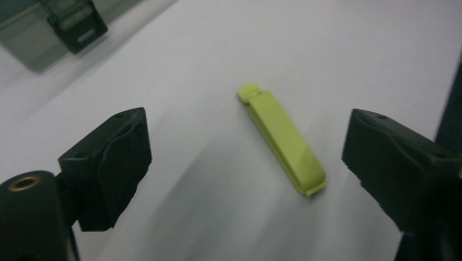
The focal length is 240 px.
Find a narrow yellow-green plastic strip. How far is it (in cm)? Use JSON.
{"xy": [299, 161], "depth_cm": 10.9}
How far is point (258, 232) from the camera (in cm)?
10.3
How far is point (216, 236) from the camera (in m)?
0.102
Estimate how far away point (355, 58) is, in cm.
15.1
